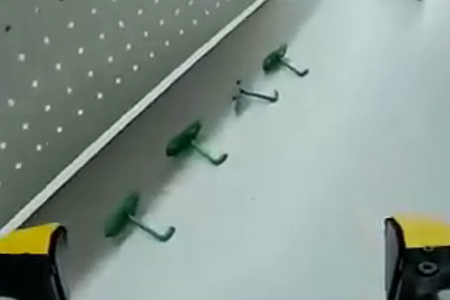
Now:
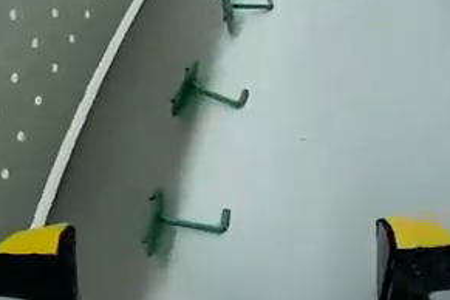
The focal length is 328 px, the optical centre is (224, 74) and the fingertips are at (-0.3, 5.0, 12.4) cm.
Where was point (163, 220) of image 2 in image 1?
[128, 217]
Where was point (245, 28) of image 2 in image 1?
[248, 112]
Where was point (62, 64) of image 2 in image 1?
[86, 111]
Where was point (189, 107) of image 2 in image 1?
[181, 154]
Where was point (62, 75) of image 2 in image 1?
[84, 118]
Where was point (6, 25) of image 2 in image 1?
[51, 72]
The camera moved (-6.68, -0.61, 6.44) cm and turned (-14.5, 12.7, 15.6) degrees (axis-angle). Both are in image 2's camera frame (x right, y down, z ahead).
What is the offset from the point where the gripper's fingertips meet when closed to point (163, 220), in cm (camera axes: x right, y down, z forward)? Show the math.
Match in image 1: (128, 217)
Lens distortion: large, but it mostly cancels out here
Without the rotation = (128, 217) rotated by (14.5, -12.7, -15.6) degrees = (88, 164)
Shift in x = 88 - 163 = -75 px
Pixels from centre = 88 - 224 = -136 px
Depth = (focal length · move right - pixels from centre · move ahead) / shift = (328 · (-6.68) - (-136) · 6.44) / (-75) = (-2191.04 - (-875.84)) / (-75) = -1315.2 / (-75) = 17.5 cm
Right of the camera ≈ -3.5 cm
Down from the camera ≈ 8.5 cm
From the fingertips = (right, down, depth) - fingertips = (-3.5, 8.5, 17.5) - (-0.3, 5.0, 12.4) = (-3.2, 3.5, 5.1) cm
Between the fingers? no
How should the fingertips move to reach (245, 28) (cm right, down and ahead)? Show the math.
Match in image 1: (248, 112)
Lens distortion: small
Without the rotation = (248, 112) rotated by (14.5, -12.7, -15.6) degrees = (173, 31)
Shift in x = 173 - 245 = -72 px
Pixels from centre = 173 - 224 = -51 px
Depth = (focal length · move right - pixels from centre · move ahead) / shift = (328 · (-6.68) - (-51) · 6.44) / (-72) = (-2191.04 - (-328.44)) / (-72) = -1862.6 / (-72) = 25.9 cm
Right of the camera = (x - centre x) · depth / focal length = (245 - 224) · 25.9 / 328 = 1.7 cm
Down from the camera = (y - centre y) · depth / focal length = (28 - 74) · 25.9 / 328 = -3.6 cm
From the fingertips = (right, down, depth) - fingertips = (1.7, -3.6, 25.9) - (-0.3, 5.0, 12.4) = (2.0, -8.6, 13.5) cm
Between the fingers? no
